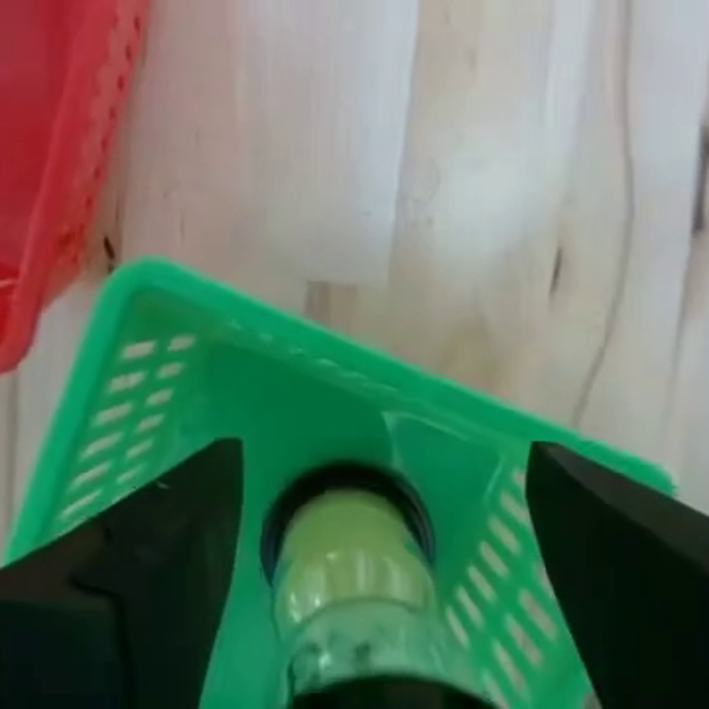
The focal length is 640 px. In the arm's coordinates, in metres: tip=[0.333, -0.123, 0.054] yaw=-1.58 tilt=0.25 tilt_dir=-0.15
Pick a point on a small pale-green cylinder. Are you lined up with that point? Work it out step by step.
Small pale-green cylinder: pixel (341, 576)
Where the gripper would land: (359, 404)
Gap right in the picture ≈ -0.007 m
Gap up in the picture ≈ -0.024 m
Picture right, in the arm's axes = (cos(yaw), sin(yaw)) = (cos(-1.58), sin(-1.58)) = (-0.009, -1.000)
Picture up, in the arm's axes = (-sin(yaw), cos(yaw)) = (1.000, -0.009)
Move = gap right × picture right + gap up × picture up = -0.007 × (-0.009, -1.000) + (-0.024) × (1.000, -0.009) = (-0.024, 0.007) m
New position = tip + move = (0.333, -0.123) + (-0.024, 0.007) = (0.309, -0.116) m
Length of the move = √((-0.024)² + 0.007²) = 0.025 m
Lined up (within 0.02 m)? 0.025 ≥ 0.02, so no
